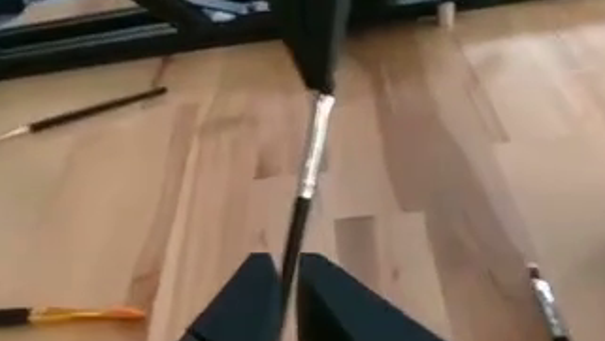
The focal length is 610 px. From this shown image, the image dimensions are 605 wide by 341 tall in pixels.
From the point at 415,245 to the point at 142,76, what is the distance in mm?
276

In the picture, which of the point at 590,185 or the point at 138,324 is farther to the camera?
the point at 590,185

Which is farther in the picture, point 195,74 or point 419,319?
point 195,74

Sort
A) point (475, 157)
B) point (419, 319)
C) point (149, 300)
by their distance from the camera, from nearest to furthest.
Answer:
1. point (419, 319)
2. point (149, 300)
3. point (475, 157)

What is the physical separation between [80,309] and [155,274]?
0.04 meters

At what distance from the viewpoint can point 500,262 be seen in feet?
0.93

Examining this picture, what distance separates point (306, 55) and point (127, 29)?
0.35 metres

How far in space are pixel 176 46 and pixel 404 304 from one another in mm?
311

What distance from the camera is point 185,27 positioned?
485mm

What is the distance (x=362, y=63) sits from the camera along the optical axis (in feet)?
1.45

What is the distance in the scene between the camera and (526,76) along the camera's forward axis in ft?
1.31

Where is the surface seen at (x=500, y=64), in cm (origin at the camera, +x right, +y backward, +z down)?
(12.7, -41.7, -6.9)

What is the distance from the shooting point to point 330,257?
11.72 inches

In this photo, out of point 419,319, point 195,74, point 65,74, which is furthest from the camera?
point 65,74

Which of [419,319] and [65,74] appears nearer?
[419,319]

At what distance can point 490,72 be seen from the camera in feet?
1.34

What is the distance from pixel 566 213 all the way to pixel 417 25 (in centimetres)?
22.1

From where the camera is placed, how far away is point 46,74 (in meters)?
0.50

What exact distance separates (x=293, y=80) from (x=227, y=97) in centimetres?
4.8

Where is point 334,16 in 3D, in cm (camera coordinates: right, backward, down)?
(1.1, -22.0, -5.5)

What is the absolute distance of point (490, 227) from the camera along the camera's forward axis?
0.30m

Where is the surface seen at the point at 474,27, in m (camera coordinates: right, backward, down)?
(0.123, -0.462, -0.104)

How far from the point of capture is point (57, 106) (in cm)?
45.5
